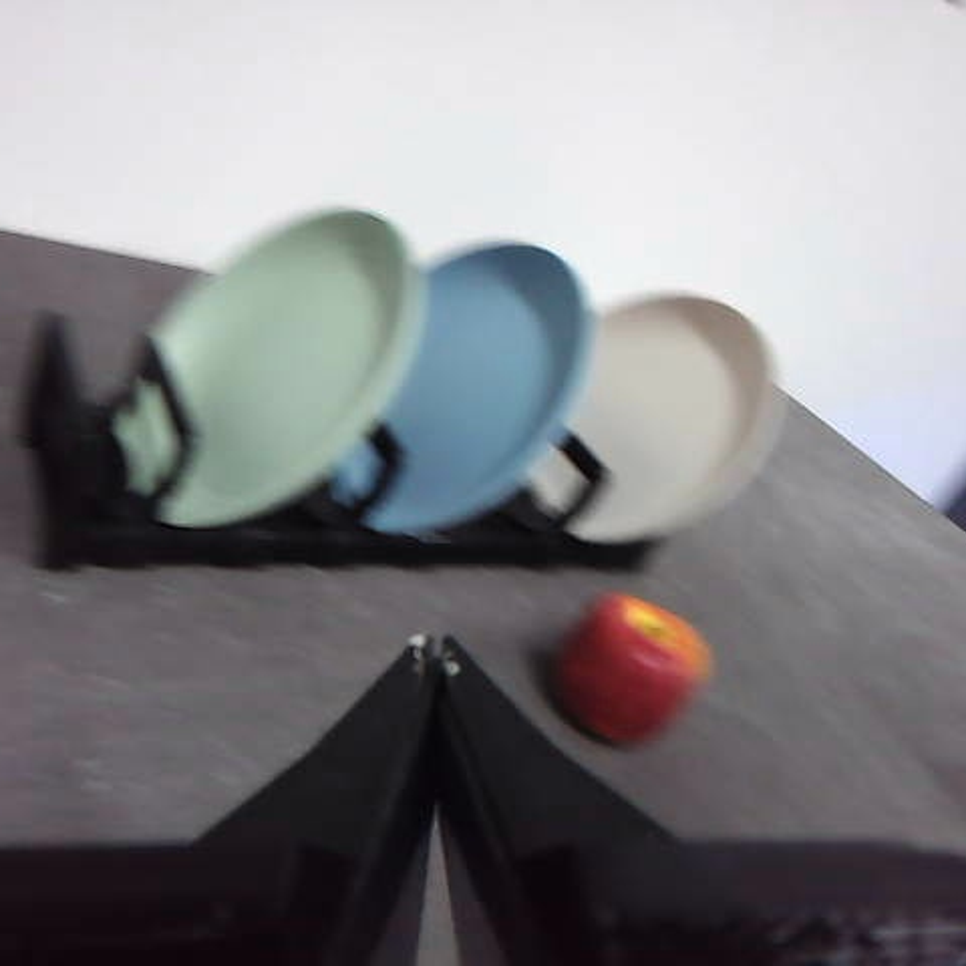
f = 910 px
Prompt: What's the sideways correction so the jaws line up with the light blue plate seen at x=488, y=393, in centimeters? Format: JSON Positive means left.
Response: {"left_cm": -3.2}

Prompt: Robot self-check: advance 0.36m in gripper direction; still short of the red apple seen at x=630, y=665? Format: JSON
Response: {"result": false}

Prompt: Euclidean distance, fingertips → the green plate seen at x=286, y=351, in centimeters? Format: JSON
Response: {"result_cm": 39.9}

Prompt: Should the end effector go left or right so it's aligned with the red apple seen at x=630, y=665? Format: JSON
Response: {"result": "right"}

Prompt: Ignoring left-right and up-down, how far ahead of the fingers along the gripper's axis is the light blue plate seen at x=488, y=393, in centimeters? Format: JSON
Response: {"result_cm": 40.9}

